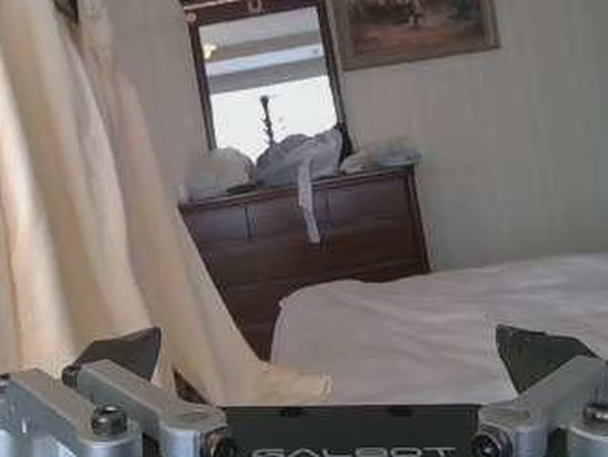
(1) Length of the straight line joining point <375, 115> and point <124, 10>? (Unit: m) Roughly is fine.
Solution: 1.4
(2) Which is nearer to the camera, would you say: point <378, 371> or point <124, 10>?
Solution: point <378, 371>
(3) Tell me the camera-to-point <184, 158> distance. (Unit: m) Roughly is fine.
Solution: 3.8
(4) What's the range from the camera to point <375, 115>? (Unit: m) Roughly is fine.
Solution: 3.7
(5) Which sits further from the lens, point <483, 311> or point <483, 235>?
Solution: point <483, 235>
